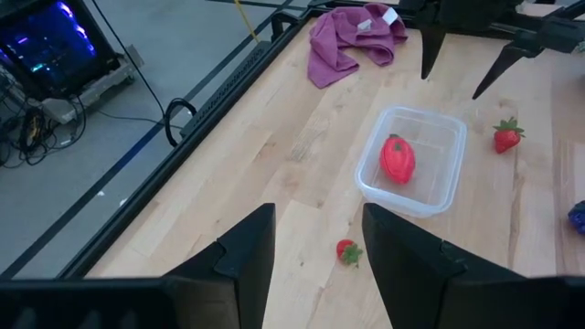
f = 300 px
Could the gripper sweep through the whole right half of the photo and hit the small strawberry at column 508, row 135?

Yes.

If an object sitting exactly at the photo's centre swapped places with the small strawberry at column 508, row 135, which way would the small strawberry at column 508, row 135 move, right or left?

Left.

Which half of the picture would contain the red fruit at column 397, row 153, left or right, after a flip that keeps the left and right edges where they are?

Right.

